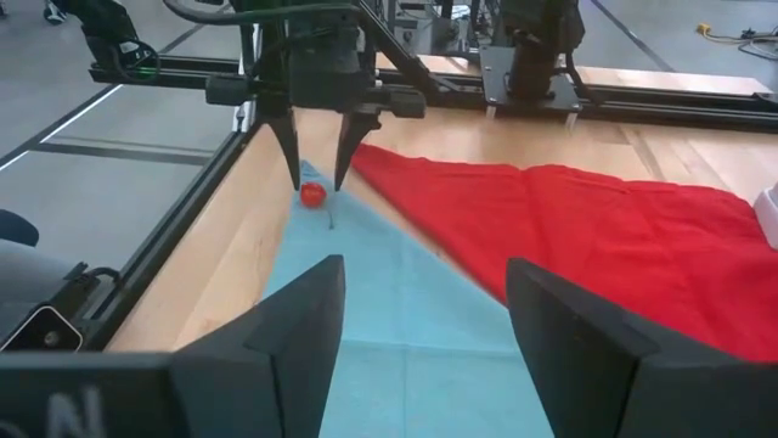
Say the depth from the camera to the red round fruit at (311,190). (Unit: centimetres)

37.9

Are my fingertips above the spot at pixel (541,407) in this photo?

yes

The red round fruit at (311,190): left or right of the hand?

left

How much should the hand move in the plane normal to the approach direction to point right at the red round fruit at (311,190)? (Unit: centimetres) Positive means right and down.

(-8.3, 5.4)

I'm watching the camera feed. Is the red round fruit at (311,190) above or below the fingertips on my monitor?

above

